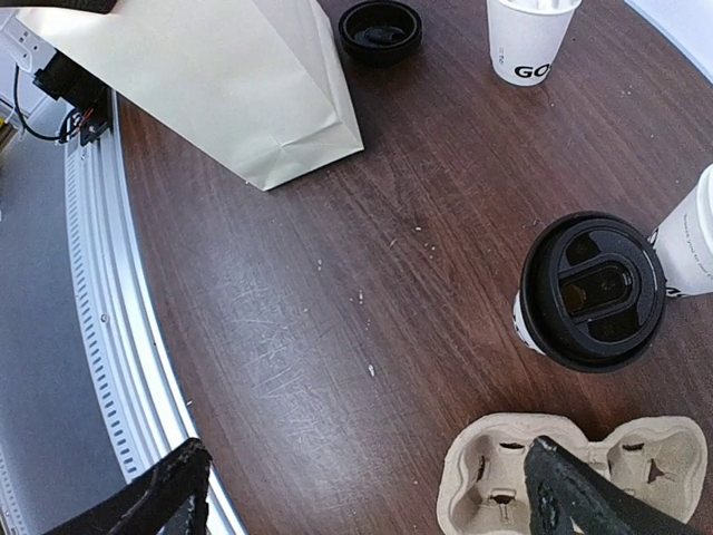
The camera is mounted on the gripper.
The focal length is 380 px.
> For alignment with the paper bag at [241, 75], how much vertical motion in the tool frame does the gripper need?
Around 0.114 m up, I think.
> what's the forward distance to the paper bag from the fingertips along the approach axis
I'd say 0.193 m.
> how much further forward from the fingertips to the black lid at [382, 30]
I'd say 0.378 m.
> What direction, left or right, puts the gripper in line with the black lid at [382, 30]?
It's right for the black lid at [382, 30].
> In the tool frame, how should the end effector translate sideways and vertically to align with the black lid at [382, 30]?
Go 0.020 m right and 0.179 m up.
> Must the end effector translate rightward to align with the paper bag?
No
